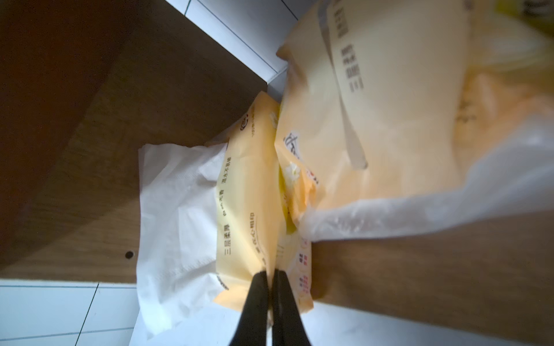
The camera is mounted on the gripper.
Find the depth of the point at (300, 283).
The point at (300, 283) sits about 105 millimeters away.

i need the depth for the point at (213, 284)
I'd estimate 116 millimeters.

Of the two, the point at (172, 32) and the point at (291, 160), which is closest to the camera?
The point at (291, 160) is closest.

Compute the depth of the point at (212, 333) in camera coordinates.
It's about 208 millimeters away.

